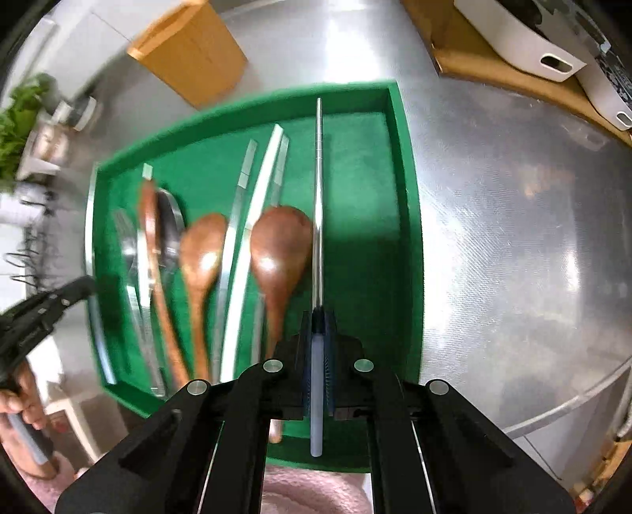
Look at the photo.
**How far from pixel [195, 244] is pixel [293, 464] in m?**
Roughly 0.18 meters.

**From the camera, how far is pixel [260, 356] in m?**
Roughly 0.16 meters.

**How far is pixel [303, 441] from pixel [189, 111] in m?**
Best guess: 0.34 meters.

